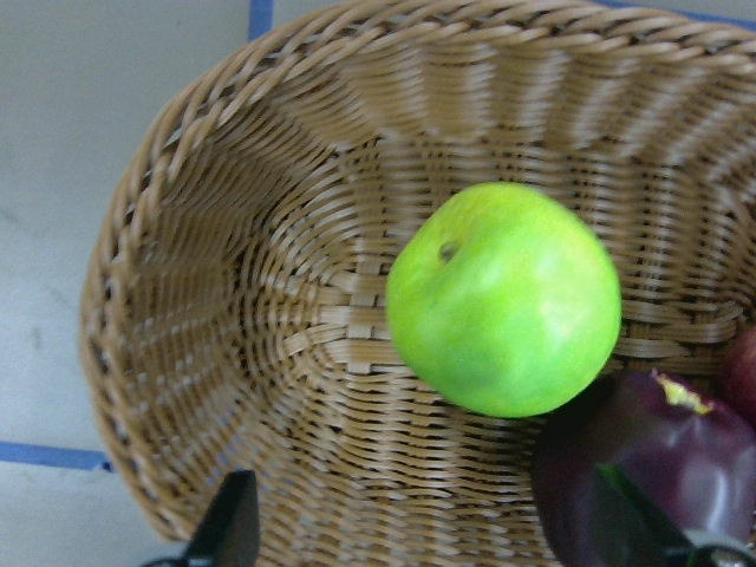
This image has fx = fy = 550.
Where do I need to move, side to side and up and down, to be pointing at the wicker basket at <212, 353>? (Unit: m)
Left by 0.085 metres, then up by 0.019 metres.

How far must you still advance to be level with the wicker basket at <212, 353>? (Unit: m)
0.080 metres.

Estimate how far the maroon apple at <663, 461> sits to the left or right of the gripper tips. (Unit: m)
Right by 0.087 metres.

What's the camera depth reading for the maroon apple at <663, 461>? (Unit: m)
0.191 metres.

